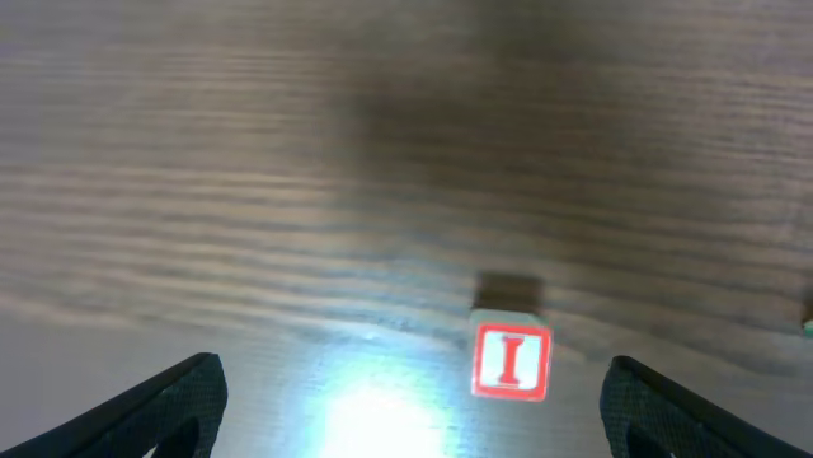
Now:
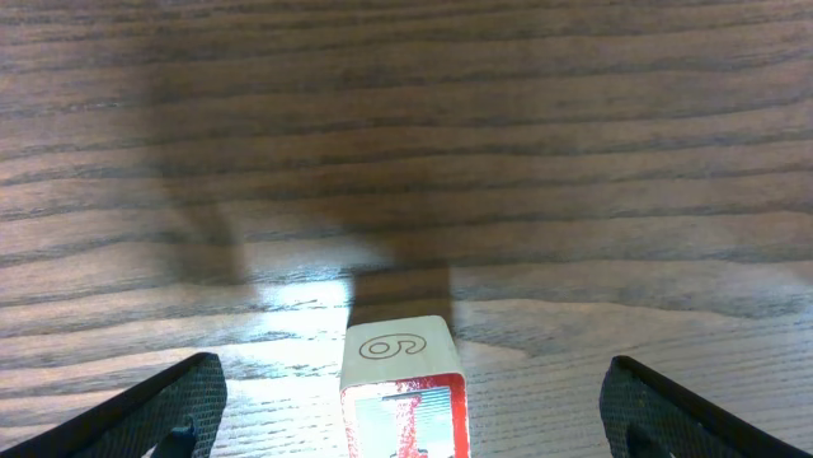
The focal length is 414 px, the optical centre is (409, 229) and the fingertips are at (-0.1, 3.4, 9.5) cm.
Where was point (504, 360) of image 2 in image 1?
[570, 358]
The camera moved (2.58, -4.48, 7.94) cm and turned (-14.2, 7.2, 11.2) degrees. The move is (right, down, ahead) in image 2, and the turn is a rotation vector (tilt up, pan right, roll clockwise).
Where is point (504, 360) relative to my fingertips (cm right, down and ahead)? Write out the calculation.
Same point in image 1: (570, 358)
Lens distortion: small
Without the rotation = (570, 358) rotated by (14.2, -7.2, -11.2) degrees = (519, 223)
Parallax in y = 223 − 360 = -137 px
Pixels from centre = 223 − 229 = -6 px
Depth = (focal length × move down − pixels from centre × move ahead) / parallax = (414 × (-4.48) − (-6) × 7.94) / (-137) = (-1854.72 − (-47.64)) / (-137) = -1807.08 / (-137) = 13.2 cm
Right of the camera = (x − centre x) × depth / focal length = (504 − 409) × 13.2 / 414 = 3.0 cm
Down from the camera = (y − centre y) × depth / focal length = (360 − 229) × 13.2 / 414 = 4.2 cm
From the fingertips = (right, down, depth) − fingertips = (3.0, 4.2, 13.2) − (-0.1, 3.4, 9.5) = (3.1, 0.8, 3.7) cm
Would closing now pinch that exact spot? no
